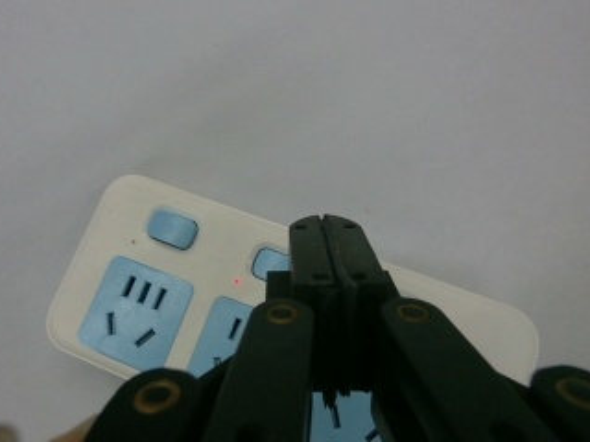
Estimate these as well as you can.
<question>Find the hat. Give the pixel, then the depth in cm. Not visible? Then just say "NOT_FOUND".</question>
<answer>NOT_FOUND</answer>
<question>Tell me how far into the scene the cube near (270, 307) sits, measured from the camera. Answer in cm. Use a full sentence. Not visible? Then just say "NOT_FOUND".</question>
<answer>NOT_FOUND</answer>
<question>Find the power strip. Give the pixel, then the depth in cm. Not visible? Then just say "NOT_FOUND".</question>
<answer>(120, 277), 14.6 cm</answer>
